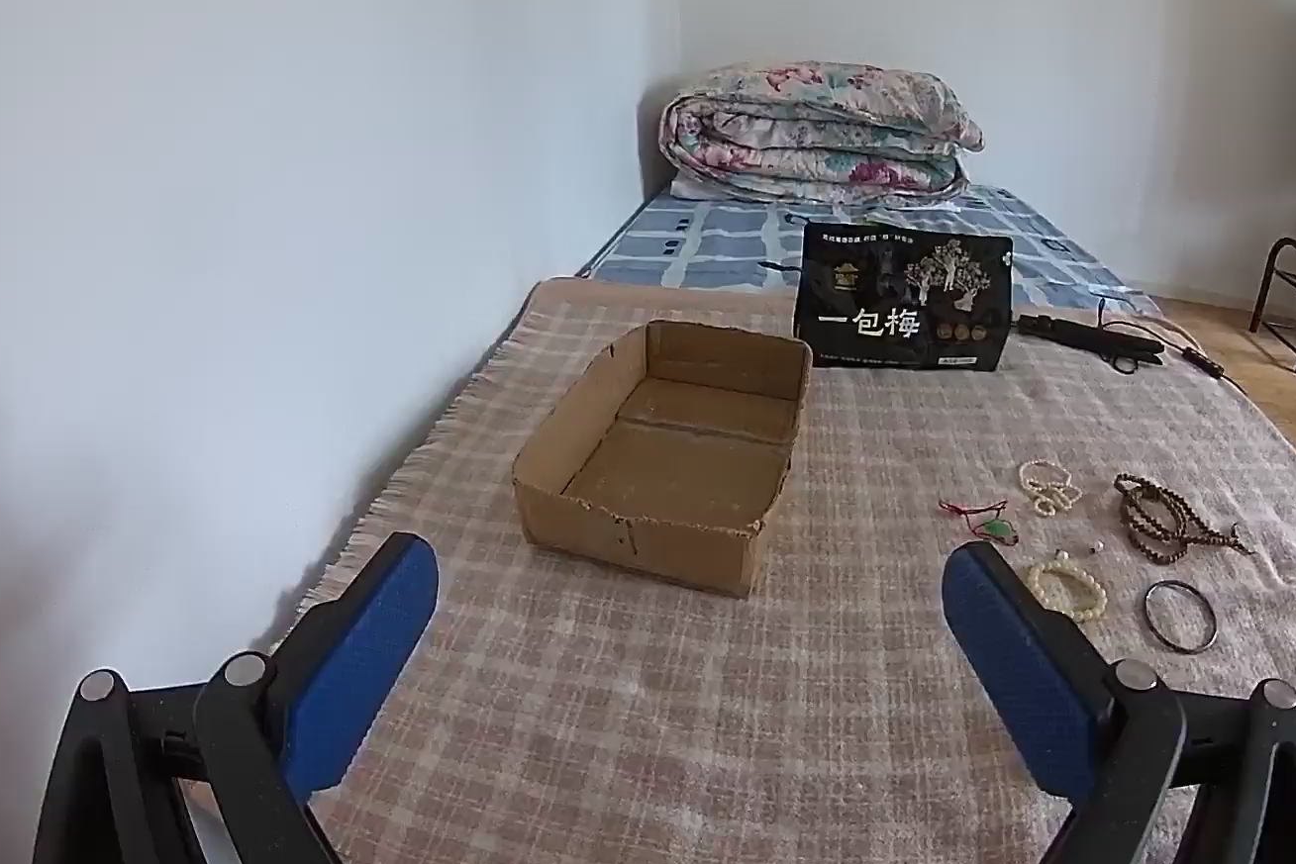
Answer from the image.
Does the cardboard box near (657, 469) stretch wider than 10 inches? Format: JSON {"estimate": false}
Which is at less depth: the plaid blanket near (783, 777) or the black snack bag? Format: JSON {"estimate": "plaid blanket"}
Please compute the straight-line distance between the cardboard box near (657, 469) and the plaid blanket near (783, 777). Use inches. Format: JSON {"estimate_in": 10.6}
